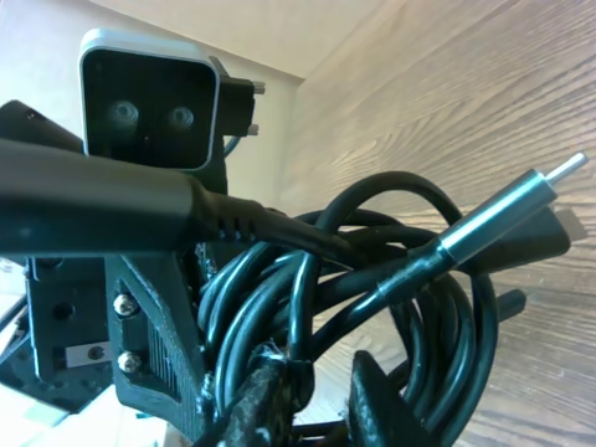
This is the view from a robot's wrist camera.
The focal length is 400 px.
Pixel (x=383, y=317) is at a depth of 0.51 m.
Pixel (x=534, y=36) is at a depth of 0.35 m.
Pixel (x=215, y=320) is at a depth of 0.11 m.
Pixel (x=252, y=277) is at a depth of 0.11 m.
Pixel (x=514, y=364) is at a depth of 0.32 m.
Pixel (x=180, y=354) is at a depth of 0.10 m.
